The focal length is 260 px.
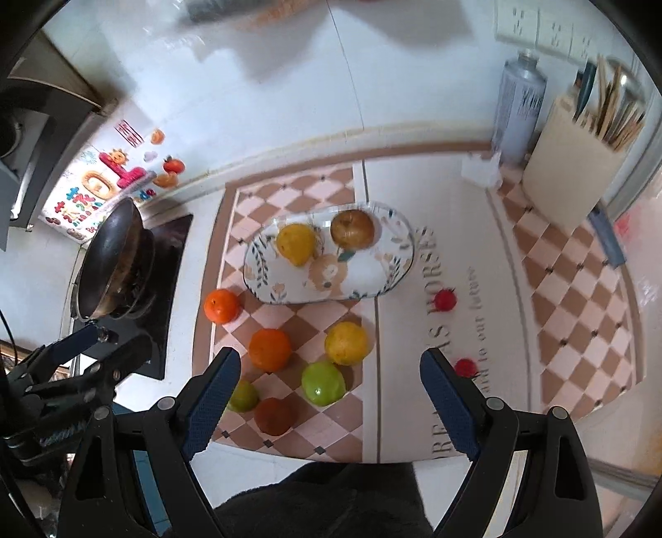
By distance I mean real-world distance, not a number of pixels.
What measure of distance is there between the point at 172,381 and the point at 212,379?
455mm

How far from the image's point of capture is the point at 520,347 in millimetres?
283

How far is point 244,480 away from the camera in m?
0.99

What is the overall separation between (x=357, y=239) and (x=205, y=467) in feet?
5.04

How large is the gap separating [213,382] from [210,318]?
1.121 ft

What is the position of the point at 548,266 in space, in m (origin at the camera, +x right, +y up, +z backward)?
(0.362, 0.024, -0.304)

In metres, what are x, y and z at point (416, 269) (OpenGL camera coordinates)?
(0.132, 0.017, -0.369)

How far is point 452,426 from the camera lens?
7.3 cm

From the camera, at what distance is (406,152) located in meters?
0.46

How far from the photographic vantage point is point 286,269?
42.1cm

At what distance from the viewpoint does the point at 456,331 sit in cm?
32.2

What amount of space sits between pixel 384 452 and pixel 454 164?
507 mm

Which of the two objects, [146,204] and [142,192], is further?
[146,204]

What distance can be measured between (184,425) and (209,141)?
55.8cm

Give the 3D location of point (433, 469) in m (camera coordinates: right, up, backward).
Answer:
(0.454, -0.817, -0.813)

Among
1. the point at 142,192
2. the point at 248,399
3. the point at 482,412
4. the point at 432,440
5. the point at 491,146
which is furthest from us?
the point at 142,192

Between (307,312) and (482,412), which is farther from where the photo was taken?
(307,312)

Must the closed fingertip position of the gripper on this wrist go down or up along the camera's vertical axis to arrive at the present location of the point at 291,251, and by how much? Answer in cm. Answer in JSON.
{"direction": "up", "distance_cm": 8.0}

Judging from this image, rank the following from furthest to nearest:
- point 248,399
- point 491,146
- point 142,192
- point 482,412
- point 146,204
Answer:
point 146,204 > point 142,192 > point 491,146 > point 248,399 > point 482,412

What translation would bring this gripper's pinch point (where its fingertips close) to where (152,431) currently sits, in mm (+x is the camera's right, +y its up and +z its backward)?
(-55, -9, 76)

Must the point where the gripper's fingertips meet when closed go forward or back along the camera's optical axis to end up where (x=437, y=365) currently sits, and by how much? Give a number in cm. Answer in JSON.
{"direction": "back", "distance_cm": 3.7}

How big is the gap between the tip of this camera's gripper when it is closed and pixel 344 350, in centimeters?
19.2

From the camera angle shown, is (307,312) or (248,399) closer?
(248,399)

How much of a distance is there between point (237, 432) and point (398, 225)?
1.386 feet

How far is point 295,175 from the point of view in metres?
0.51

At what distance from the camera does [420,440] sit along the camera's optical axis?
28.1 cm

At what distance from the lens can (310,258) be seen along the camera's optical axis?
1.361 ft
